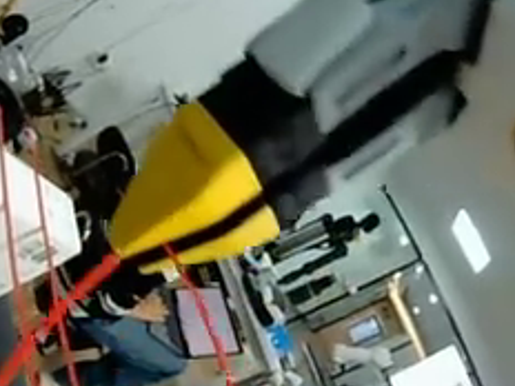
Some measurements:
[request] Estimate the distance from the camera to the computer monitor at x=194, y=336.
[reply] 1547 mm
